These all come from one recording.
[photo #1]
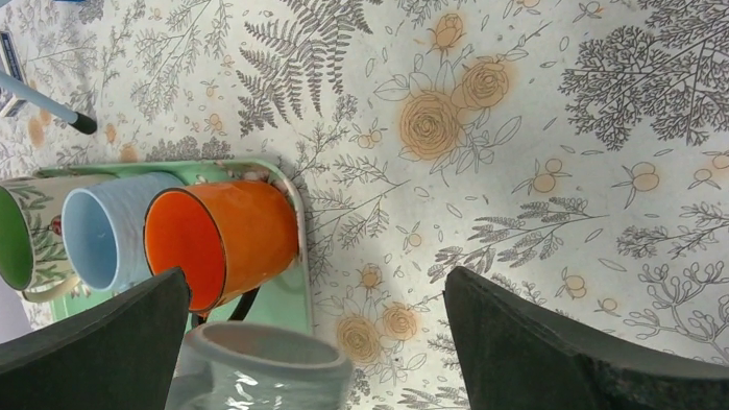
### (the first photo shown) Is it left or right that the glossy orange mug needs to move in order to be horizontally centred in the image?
right

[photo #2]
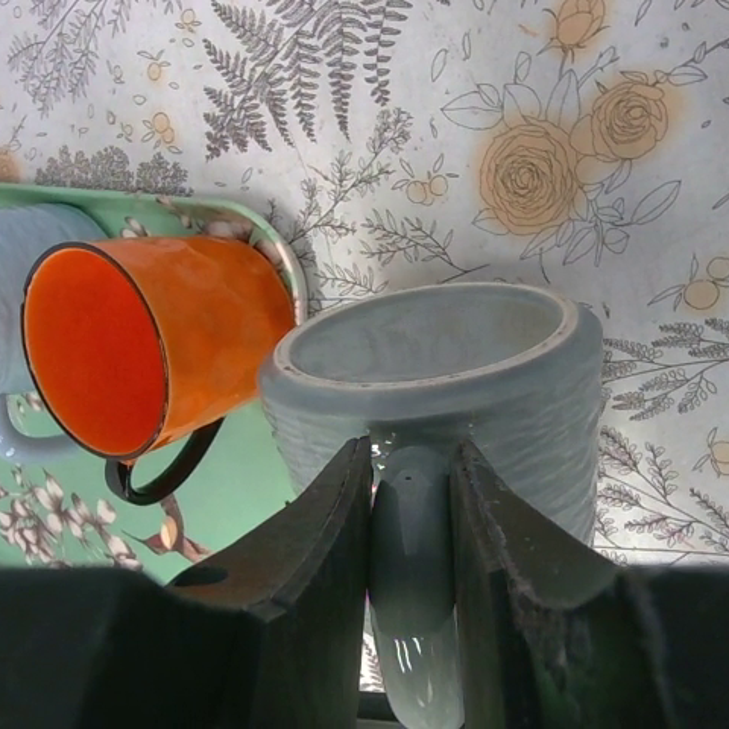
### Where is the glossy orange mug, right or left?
left

